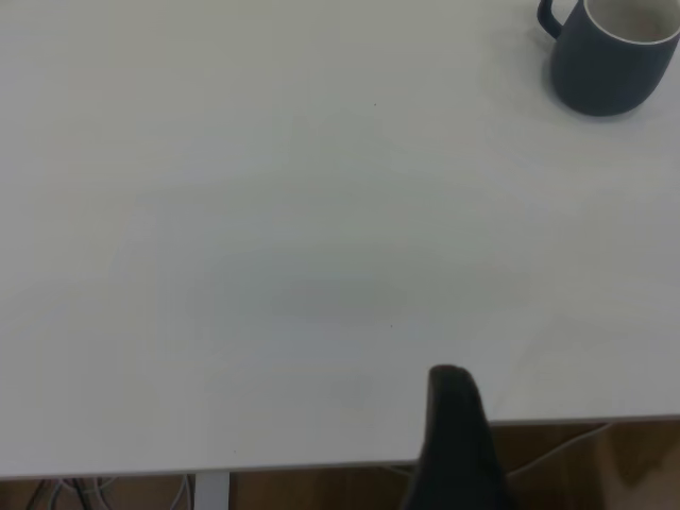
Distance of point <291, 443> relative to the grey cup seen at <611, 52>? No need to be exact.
About 0.37 m
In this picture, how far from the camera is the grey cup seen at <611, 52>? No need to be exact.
About 0.50 m
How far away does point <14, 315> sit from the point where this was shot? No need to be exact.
About 0.49 m
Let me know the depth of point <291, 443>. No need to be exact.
About 0.45 m
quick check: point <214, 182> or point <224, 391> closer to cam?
Point <224, 391>
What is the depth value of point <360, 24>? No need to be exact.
About 0.61 m
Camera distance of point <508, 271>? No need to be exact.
About 0.51 m
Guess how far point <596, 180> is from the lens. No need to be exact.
About 0.54 m
